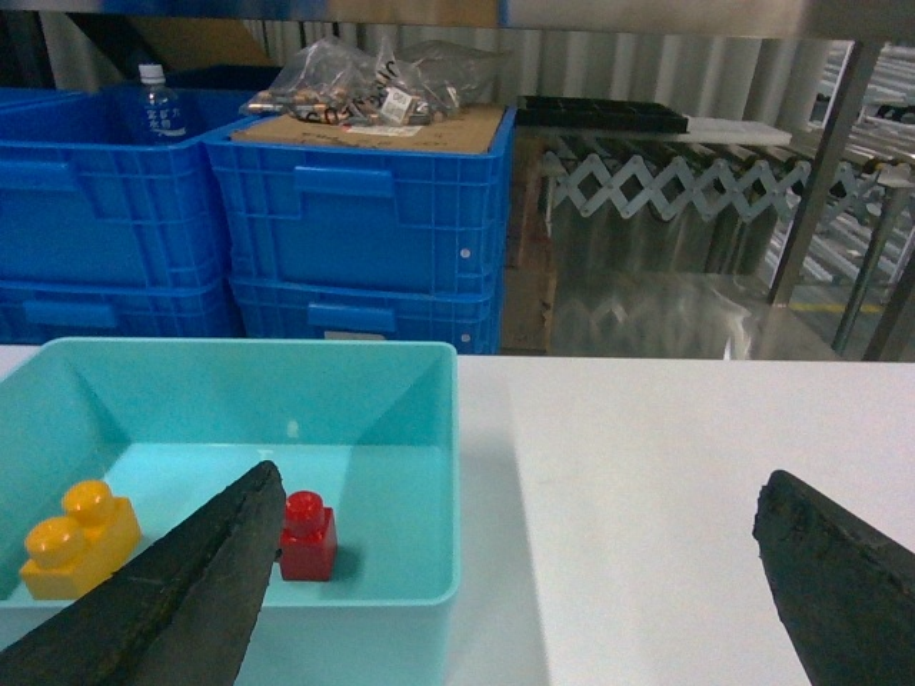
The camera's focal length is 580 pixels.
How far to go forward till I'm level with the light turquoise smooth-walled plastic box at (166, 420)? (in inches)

~11.8 inches.

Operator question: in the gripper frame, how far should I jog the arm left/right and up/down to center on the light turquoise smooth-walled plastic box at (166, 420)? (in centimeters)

Left by 25.7 centimeters; down by 21.1 centimeters.

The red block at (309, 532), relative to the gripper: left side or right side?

Left.

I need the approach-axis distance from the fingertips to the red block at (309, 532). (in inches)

~6.7 inches.

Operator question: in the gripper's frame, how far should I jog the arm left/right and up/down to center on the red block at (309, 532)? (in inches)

Left by 4.1 inches; down by 7.7 inches.

